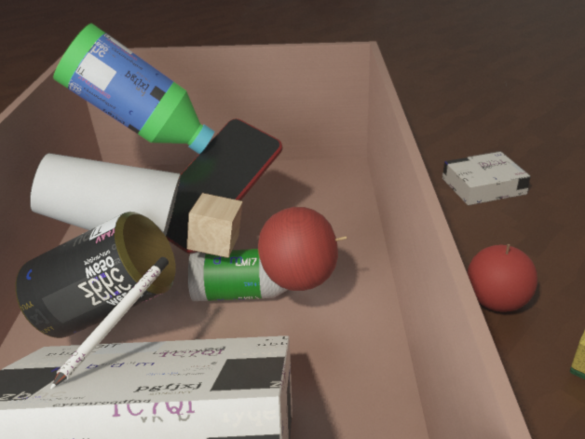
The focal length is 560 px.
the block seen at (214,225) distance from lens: 52 cm
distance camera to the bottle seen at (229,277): 55 cm
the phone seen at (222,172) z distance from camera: 60 cm
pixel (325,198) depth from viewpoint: 73 cm
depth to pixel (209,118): 79 cm
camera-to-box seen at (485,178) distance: 71 cm
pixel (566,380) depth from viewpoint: 47 cm
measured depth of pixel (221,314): 56 cm
